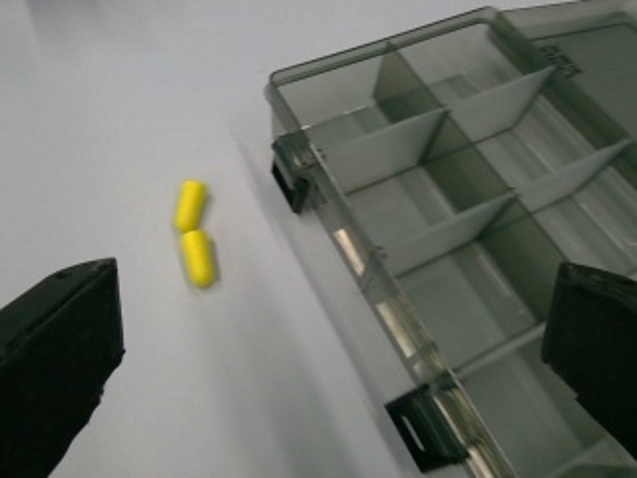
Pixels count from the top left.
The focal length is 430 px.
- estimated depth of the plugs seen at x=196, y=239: 188 millimetres.
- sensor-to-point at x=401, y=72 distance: 212 millimetres.
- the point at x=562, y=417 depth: 179 millimetres.
